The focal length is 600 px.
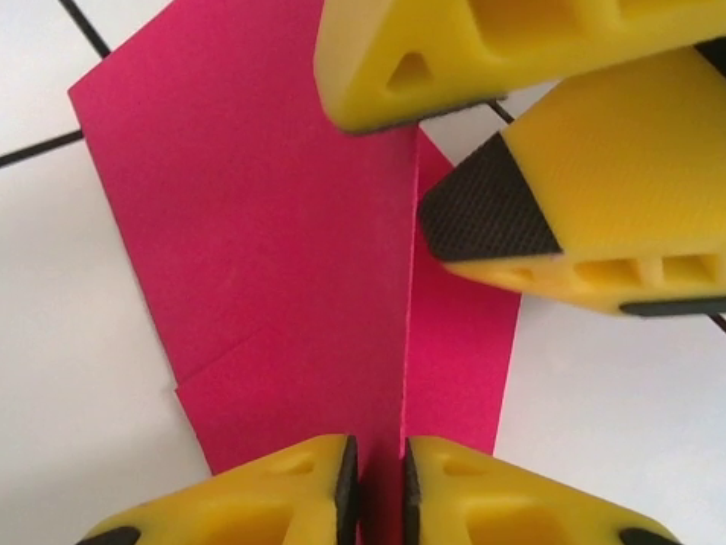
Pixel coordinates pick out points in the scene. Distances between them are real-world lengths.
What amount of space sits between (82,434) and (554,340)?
0.368ft

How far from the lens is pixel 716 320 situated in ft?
0.556

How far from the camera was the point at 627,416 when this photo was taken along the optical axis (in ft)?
0.487

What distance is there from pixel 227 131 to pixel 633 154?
0.084 metres

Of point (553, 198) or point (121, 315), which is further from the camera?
point (121, 315)

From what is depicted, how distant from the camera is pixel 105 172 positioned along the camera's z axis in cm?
15.4

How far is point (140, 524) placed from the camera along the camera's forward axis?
6.6 cm

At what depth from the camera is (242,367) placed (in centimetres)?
12.3

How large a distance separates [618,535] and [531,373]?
8.9 cm

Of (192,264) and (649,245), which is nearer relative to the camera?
(649,245)

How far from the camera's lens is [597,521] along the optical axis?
0.213 feet

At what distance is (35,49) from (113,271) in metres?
0.082

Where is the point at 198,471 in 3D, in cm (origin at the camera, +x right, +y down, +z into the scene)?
(-3.3, 4.0, 12.4)

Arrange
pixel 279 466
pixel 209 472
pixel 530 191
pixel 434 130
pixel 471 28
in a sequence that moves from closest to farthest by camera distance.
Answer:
pixel 471 28
pixel 279 466
pixel 530 191
pixel 209 472
pixel 434 130

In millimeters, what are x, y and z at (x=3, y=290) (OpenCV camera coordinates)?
(-80, 4, 135)

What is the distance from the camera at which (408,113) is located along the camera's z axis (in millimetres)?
72

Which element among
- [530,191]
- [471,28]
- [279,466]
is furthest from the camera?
[530,191]

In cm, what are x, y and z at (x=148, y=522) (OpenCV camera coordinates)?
(-2.3, 2.7, 6.6)

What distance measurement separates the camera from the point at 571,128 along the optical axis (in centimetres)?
10.4

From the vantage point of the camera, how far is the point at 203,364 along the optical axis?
0.129 metres

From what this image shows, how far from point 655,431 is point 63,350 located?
0.139 metres

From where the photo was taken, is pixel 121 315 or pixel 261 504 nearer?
pixel 261 504

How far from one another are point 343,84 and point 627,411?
0.119 metres
